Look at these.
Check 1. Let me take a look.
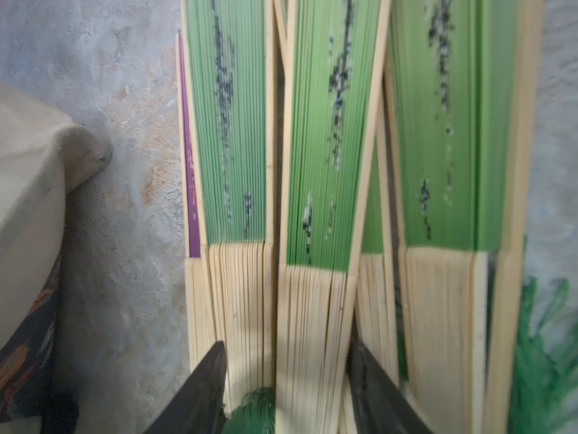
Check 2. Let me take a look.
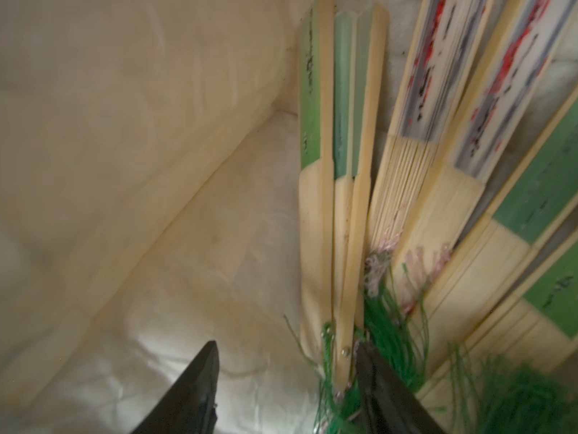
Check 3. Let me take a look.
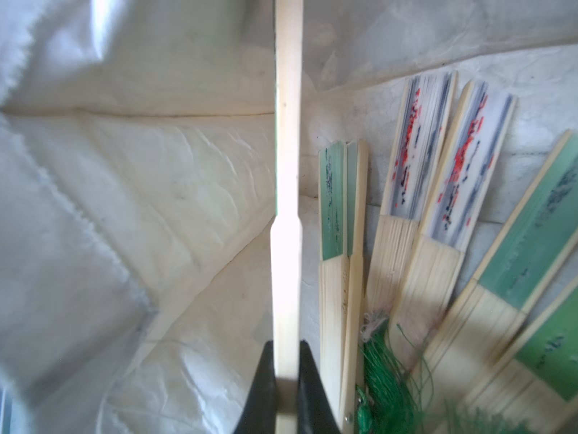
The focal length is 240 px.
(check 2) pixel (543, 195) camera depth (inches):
4.2
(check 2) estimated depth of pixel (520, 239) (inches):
4.3
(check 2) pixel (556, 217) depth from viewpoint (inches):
4.2
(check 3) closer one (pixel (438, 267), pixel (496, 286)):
pixel (496, 286)
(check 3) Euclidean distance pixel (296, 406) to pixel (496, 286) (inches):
5.1
